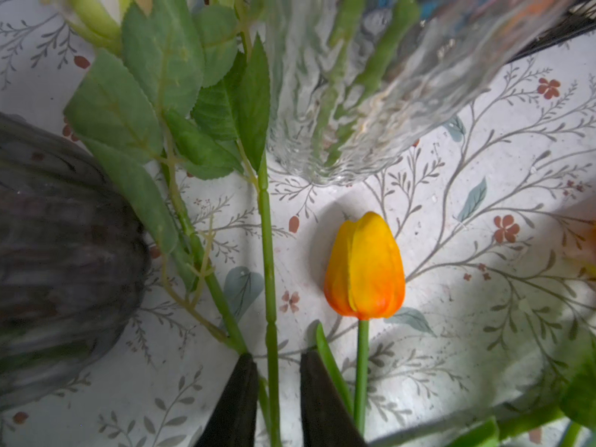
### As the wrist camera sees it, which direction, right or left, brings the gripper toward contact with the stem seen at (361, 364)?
Right

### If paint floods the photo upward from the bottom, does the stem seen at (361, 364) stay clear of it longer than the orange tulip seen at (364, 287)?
No

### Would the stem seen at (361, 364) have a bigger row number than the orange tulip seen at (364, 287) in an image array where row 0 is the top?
Yes

